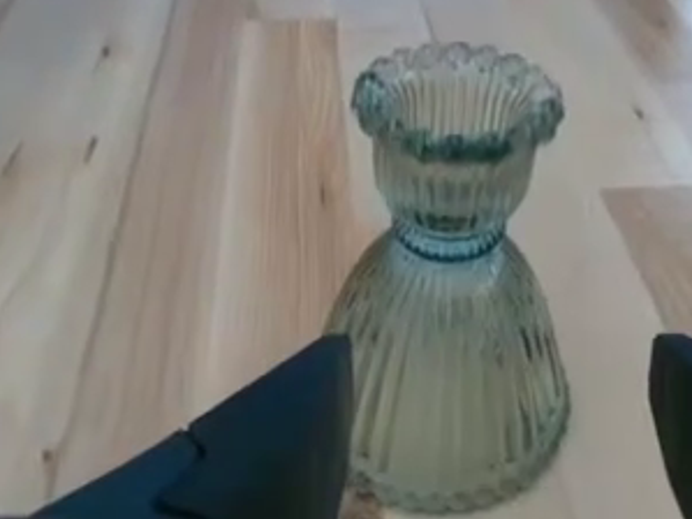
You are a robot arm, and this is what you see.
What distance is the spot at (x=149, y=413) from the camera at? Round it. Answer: roughly 8 inches
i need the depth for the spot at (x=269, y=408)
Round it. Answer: roughly 3 inches
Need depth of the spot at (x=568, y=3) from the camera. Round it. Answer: roughly 15 inches
